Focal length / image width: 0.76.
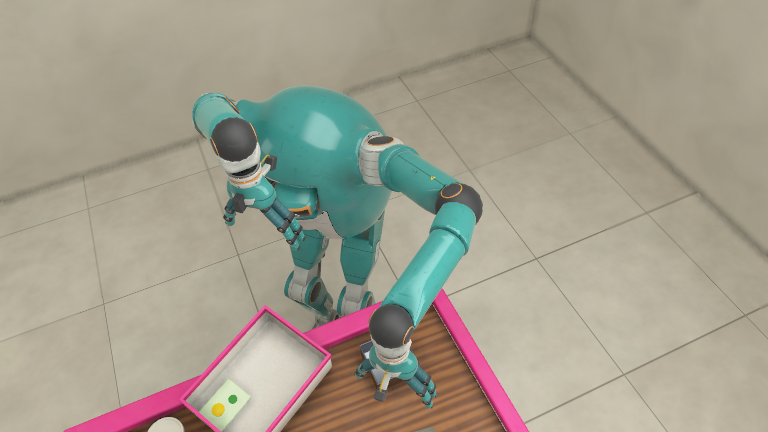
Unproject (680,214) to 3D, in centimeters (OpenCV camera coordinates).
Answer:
(137.3, -0.7, 273.4)

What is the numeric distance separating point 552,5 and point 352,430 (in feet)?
9.101

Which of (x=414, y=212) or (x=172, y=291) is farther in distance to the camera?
(x=414, y=212)

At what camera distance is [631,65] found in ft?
9.629

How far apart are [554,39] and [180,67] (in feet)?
6.864

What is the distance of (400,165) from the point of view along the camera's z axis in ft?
4.211

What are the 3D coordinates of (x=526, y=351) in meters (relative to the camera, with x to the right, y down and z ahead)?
(0.563, 0.536, 2.333)

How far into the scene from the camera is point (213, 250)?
271.5 centimetres

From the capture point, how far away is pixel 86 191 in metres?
2.986

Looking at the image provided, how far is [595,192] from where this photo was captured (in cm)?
284.0

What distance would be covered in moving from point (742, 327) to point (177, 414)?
2140mm

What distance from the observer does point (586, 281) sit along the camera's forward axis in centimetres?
252.6

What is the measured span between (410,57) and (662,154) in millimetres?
1453

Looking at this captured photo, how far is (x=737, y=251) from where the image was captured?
259.1 centimetres

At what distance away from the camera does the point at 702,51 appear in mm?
2511

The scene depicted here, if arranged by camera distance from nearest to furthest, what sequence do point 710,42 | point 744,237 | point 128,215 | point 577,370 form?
point 577,370 → point 710,42 → point 744,237 → point 128,215

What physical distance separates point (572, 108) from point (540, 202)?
725mm

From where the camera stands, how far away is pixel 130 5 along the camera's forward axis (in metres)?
2.553

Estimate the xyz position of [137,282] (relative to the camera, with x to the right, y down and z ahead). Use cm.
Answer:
(-109.4, 29.5, 262.1)

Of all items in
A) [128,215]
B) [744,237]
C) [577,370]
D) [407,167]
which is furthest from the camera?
[128,215]

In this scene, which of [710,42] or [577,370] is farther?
[710,42]

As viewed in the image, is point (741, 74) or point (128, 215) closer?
point (741, 74)

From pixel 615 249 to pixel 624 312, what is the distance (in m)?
0.321
